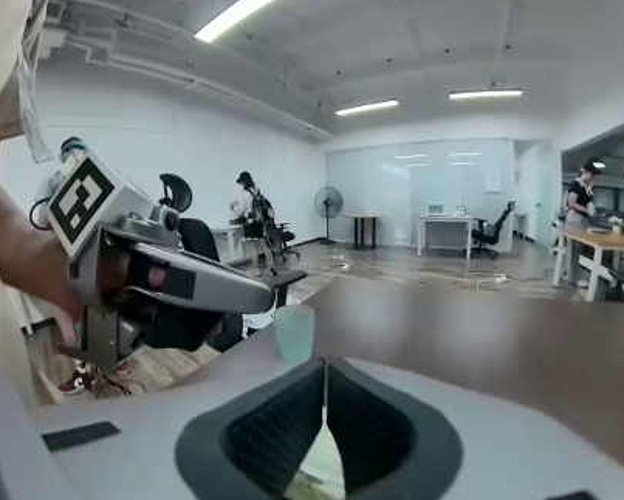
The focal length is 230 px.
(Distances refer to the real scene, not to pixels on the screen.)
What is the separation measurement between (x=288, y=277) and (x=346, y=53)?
4.19 m

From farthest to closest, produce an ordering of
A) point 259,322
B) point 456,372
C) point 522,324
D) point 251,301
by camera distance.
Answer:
point 259,322, point 522,324, point 456,372, point 251,301

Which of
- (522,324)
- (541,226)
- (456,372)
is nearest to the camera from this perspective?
(456,372)

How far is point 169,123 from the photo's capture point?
281.7 centimetres

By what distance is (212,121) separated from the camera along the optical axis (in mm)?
3384

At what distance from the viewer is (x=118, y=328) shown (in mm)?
140

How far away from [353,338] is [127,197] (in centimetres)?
47.6

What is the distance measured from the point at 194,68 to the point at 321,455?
410.1 cm

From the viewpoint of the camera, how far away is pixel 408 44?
9.452 feet

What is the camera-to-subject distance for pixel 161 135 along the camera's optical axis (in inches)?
108.56

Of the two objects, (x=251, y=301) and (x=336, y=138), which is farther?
(x=336, y=138)

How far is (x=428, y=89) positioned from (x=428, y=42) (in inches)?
55.10

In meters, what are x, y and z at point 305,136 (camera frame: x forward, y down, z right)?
(5.375, -2.774, -0.174)

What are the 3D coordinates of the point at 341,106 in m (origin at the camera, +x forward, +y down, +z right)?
(4.845, -3.343, 0.651)

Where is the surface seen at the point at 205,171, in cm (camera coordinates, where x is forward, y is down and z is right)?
(337.2, -121.8, -167.4)

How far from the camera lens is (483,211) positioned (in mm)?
3974

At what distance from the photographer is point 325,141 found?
5.61 m

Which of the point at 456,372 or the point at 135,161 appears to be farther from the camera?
the point at 135,161

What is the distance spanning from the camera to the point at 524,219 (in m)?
4.17

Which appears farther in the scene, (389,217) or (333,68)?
(389,217)

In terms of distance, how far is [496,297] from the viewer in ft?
1.95

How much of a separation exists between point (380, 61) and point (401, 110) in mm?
1338

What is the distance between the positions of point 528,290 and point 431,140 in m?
3.56
